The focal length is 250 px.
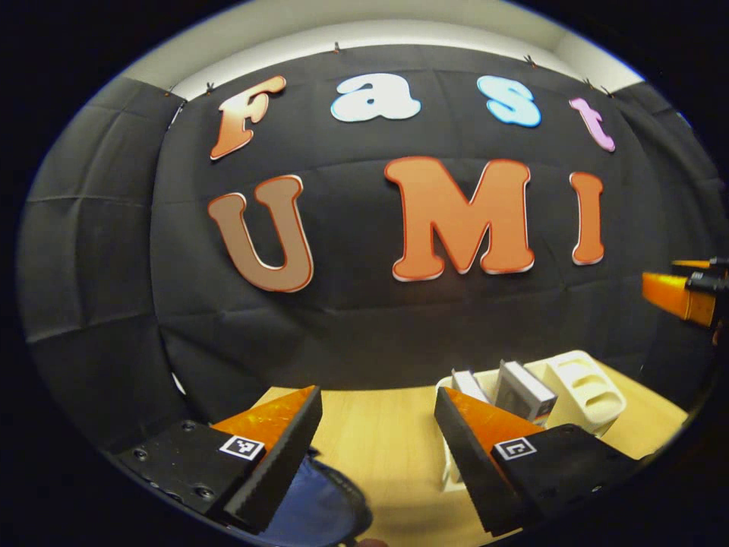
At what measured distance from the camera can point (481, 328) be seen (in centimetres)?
57.9

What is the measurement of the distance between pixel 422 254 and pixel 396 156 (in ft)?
0.878

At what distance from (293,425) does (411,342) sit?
558mm

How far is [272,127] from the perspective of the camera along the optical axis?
515 millimetres

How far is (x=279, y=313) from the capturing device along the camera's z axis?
0.637 metres

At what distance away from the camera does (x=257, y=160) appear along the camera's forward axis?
537mm

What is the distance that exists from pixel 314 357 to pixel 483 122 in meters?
0.880

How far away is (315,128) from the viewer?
507 mm

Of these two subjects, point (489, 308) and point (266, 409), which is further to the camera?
point (489, 308)

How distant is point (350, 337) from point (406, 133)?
0.609 meters

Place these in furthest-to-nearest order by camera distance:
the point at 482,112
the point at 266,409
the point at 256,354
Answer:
1. the point at 256,354
2. the point at 482,112
3. the point at 266,409

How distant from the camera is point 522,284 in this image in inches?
20.61

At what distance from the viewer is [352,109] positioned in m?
0.489

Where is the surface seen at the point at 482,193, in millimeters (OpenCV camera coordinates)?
(268, -211, 482)

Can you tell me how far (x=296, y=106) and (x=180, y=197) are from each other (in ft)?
1.517

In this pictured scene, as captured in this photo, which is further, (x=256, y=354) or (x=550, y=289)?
(x=256, y=354)

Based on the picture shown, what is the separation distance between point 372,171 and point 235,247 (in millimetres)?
412

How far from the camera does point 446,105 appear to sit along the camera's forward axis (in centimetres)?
46.2

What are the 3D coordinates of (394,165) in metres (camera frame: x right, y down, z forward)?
(0.065, -0.276, 0.497)

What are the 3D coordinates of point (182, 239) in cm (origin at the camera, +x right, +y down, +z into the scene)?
(-55.1, -11.8, 57.7)

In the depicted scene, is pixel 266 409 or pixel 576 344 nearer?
pixel 266 409

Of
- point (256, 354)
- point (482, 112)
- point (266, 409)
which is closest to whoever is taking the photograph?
point (266, 409)

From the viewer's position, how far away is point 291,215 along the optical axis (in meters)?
0.528
